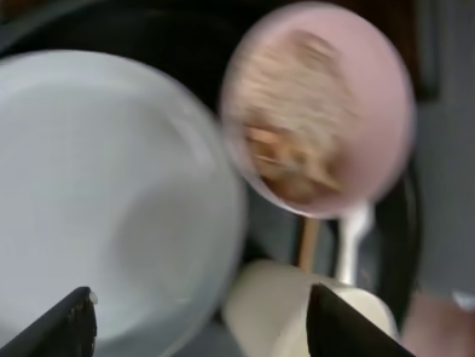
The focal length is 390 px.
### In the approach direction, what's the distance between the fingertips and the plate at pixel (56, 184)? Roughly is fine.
Approximately 124 millimetres

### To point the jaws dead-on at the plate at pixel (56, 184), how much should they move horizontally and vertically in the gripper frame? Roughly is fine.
83 millimetres to the left; 34 millimetres down

